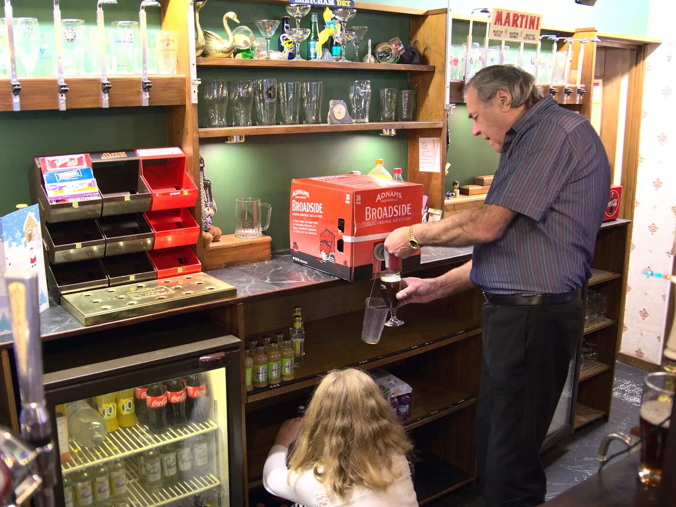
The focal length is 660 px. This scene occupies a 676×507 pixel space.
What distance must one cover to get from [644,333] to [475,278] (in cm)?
301

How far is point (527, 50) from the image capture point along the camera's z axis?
160 inches

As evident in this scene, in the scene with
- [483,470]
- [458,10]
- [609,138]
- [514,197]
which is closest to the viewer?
[514,197]

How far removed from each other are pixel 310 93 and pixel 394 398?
4.83 feet

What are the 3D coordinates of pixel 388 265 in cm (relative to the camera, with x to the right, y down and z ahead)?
(21, 5, 277)

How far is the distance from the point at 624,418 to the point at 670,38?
2.61 metres

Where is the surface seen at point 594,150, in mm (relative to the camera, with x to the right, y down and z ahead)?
(905, -364, 2366)

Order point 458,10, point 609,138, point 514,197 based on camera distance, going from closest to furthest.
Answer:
point 514,197, point 458,10, point 609,138

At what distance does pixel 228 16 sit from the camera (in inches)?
108

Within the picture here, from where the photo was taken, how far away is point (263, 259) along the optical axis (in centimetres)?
297

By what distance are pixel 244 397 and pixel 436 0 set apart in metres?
2.41

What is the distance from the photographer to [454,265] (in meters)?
3.29

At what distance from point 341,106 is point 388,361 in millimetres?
1201

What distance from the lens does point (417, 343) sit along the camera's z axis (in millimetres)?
3130

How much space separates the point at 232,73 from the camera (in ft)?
9.55

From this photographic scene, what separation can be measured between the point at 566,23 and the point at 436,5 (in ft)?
3.69

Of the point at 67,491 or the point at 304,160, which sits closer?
the point at 67,491

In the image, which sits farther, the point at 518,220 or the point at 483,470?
the point at 483,470

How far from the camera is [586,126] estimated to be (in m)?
2.38

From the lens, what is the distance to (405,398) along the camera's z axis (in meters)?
3.17

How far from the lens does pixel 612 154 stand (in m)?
4.91

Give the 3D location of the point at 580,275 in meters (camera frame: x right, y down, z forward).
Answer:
(0.89, 0.08, 2.46)
